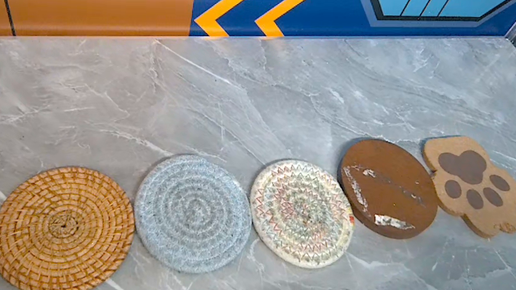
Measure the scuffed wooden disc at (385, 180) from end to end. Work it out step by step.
True size ≈ 10.8 cm
Opposite edges: (367, 139), (411, 236)
Size in the image = √((411 - 367)² + (236 - 139)²) = 107 px
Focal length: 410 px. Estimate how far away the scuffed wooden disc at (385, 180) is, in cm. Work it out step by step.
Distance = focal length × true size / size in the image = 410 × 10.8 / 107 = 41.4 cm
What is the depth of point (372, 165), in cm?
44.7
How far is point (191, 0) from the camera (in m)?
0.51
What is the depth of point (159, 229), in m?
0.35
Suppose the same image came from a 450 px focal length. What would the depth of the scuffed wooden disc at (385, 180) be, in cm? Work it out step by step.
Distance = focal length × true size / size in the image = 450 × 10.8 / 107 = 45.4 cm
